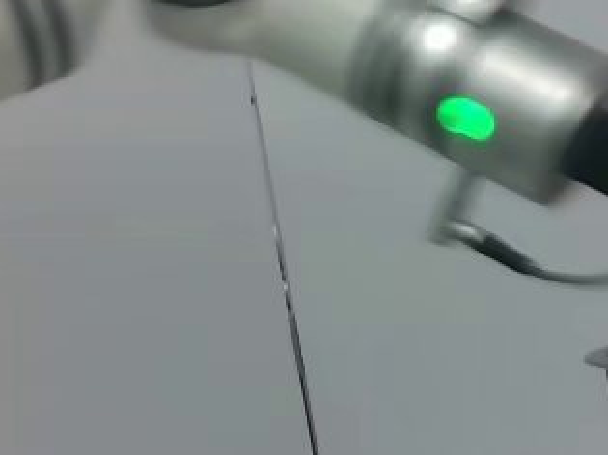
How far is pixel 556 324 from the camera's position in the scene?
887mm

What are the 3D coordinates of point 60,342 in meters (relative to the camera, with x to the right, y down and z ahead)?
(-0.171, 0.081, 0.826)

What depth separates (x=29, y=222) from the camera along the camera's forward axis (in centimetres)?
82.5

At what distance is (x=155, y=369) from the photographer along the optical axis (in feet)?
2.748

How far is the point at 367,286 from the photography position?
0.865 m

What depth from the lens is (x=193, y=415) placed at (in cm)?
84.2

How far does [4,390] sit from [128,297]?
4.16 inches

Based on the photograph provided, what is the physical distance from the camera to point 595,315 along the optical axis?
0.891 meters

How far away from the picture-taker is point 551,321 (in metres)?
0.886

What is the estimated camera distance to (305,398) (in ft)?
2.816

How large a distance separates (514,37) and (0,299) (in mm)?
471

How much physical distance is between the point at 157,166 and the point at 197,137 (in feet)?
0.117

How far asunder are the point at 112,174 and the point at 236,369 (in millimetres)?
165

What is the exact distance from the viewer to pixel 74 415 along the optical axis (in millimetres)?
826

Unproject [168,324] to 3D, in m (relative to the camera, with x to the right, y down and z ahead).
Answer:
(-0.097, 0.070, 0.840)

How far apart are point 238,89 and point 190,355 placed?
0.639 ft

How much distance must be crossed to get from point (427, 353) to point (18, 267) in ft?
0.994

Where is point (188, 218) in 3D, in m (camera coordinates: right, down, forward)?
(-0.083, -0.006, 0.843)
